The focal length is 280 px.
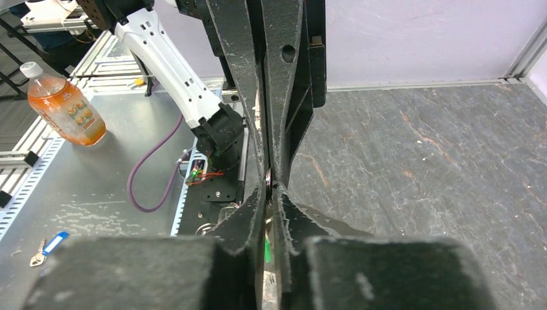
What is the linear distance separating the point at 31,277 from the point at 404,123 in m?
0.80

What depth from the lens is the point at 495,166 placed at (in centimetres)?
55.8

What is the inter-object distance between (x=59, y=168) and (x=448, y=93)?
3.130 feet

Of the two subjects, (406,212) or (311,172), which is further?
(311,172)

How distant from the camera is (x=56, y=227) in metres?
0.54

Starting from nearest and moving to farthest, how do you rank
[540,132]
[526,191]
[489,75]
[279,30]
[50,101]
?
[279,30] < [526,191] < [50,101] < [540,132] < [489,75]

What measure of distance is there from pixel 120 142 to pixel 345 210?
54.4 cm

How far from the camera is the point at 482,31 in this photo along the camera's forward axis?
681mm

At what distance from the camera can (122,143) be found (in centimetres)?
67.2

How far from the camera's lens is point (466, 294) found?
0.03 m

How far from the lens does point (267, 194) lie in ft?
0.47

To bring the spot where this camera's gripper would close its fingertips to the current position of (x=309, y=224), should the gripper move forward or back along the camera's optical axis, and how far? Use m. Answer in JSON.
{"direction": "back", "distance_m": 0.061}

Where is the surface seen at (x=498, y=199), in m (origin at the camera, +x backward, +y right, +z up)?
(-0.514, 0.422, -0.082)

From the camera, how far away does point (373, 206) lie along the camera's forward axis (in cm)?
52.4

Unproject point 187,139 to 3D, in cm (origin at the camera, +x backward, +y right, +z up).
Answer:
(-66.5, -20.2, 4.0)

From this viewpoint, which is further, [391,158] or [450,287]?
[391,158]

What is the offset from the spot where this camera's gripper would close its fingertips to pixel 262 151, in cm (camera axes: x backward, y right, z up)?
(-0.5, -0.4, 1.9)

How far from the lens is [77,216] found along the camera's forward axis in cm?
55.4

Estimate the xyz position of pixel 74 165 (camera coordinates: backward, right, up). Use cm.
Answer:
(-63.8, -45.6, -2.1)

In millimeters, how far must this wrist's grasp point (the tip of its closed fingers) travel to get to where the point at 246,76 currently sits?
62

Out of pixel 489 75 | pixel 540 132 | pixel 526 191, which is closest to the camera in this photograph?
pixel 526 191

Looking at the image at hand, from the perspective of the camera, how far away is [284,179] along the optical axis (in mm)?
157

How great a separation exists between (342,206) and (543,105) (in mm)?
559

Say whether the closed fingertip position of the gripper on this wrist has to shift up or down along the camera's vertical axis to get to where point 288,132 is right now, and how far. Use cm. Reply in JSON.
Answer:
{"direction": "up", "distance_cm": 3.2}

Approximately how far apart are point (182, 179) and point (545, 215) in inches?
26.90

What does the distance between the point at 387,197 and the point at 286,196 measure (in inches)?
18.54

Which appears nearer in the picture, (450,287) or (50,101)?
(450,287)
